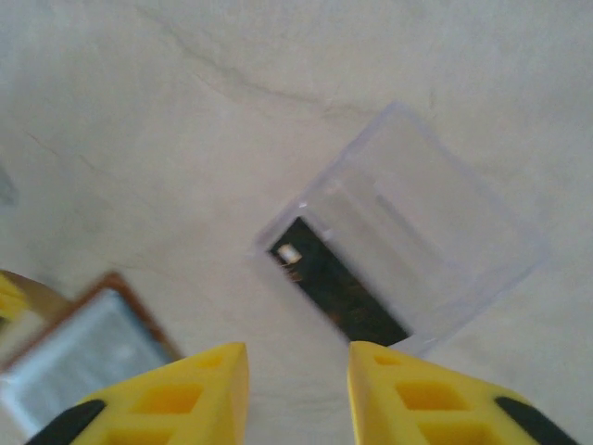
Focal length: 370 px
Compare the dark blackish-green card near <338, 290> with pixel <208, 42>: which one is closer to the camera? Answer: dark blackish-green card near <338, 290>
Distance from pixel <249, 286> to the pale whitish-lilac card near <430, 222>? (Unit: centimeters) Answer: 12.3
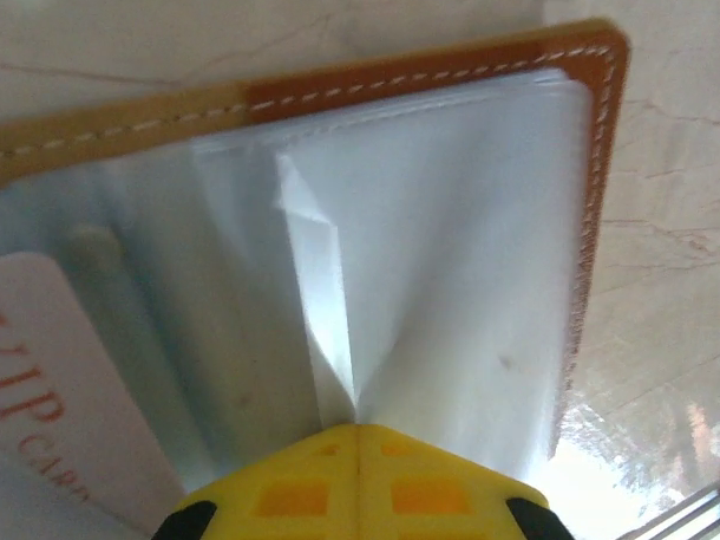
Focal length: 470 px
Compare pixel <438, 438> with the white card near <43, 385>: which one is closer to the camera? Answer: white card near <43, 385>
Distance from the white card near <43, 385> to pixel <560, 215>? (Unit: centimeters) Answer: 8.7
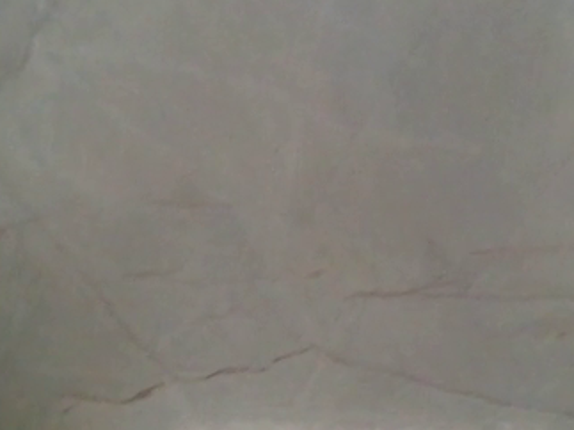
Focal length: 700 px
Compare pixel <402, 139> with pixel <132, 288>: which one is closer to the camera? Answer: pixel <402, 139>
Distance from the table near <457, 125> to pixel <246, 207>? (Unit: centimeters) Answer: 4.7
